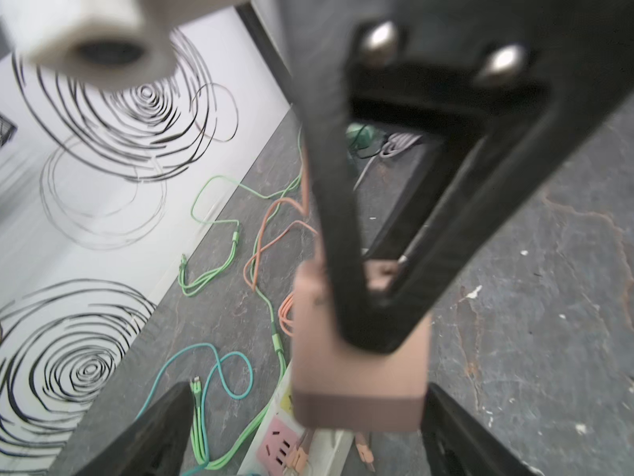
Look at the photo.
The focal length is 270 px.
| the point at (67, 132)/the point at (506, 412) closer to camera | the point at (506, 412) |
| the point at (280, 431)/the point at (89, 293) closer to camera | the point at (280, 431) |
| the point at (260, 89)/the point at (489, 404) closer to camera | the point at (489, 404) |
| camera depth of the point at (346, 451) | 22.2cm |
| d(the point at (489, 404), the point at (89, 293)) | 61.8cm |
